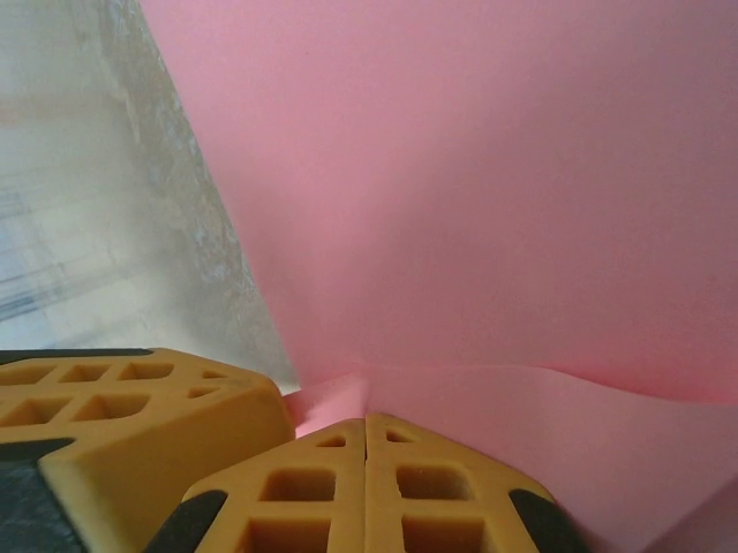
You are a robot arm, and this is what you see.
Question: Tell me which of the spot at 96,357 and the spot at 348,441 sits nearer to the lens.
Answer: The spot at 348,441

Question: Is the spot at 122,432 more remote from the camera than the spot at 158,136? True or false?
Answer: False

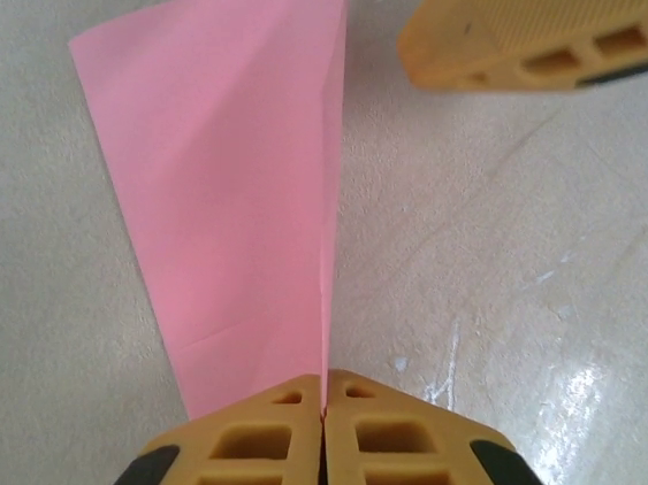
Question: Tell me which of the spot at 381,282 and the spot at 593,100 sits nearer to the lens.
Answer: The spot at 381,282

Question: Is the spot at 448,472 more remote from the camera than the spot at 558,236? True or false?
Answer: False

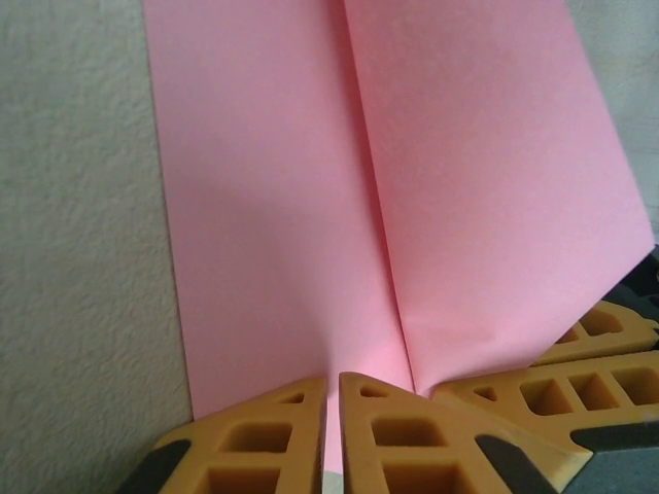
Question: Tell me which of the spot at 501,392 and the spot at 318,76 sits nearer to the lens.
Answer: The spot at 318,76

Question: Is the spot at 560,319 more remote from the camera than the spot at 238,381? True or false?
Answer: True

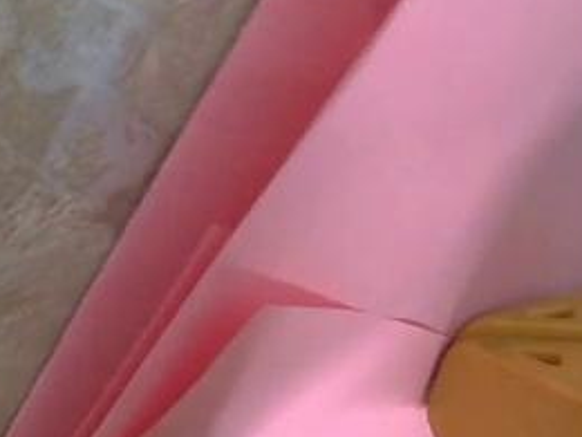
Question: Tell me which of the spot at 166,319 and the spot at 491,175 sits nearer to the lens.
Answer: The spot at 166,319

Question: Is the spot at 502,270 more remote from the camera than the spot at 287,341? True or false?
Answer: True

